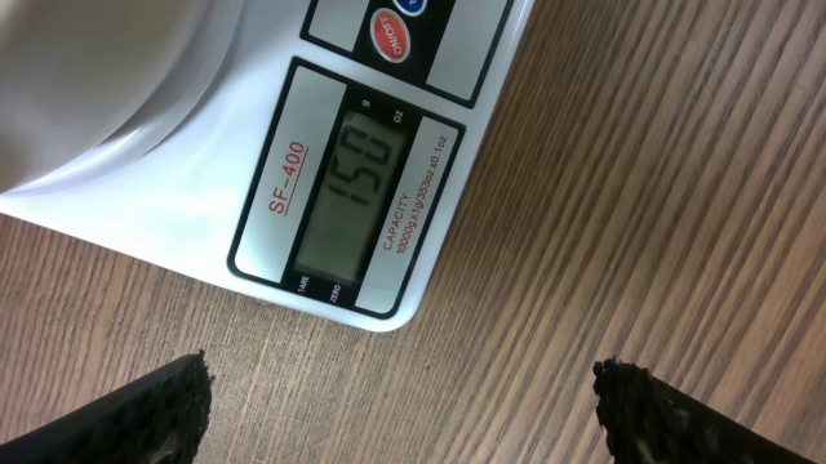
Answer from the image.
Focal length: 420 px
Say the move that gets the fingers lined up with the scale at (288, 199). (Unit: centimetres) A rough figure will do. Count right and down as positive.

[-4, -3]

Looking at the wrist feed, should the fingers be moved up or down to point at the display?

up

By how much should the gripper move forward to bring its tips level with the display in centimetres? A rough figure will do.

5

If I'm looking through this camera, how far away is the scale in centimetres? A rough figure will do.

13

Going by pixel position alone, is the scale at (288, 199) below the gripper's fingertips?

no

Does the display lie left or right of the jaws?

left

